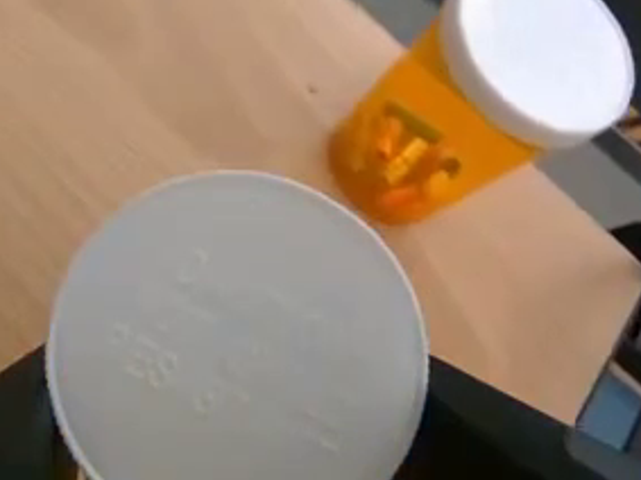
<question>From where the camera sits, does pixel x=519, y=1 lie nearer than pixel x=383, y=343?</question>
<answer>No.</answer>
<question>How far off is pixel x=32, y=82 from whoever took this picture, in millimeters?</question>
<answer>~186 mm.</answer>
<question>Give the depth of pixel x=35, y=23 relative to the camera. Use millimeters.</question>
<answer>~191 mm.</answer>
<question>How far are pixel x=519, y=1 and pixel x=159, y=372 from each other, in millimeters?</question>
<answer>~124 mm.</answer>
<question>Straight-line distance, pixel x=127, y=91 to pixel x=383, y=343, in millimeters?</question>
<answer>~134 mm.</answer>
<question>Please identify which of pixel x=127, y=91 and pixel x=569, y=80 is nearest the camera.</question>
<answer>Pixel x=569, y=80.</answer>
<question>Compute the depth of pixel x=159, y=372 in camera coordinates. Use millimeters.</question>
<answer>~82 mm.</answer>
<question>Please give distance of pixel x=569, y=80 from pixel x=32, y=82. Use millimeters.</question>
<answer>~128 mm.</answer>
